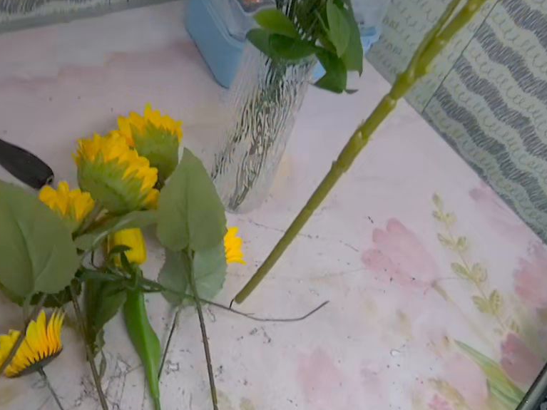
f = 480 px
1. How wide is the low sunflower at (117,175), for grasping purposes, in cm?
6.4 centimeters
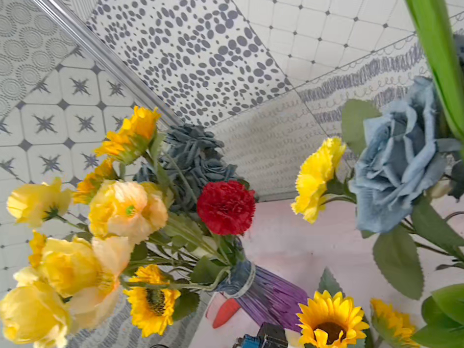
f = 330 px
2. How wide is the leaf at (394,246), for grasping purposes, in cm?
2.7 centimeters
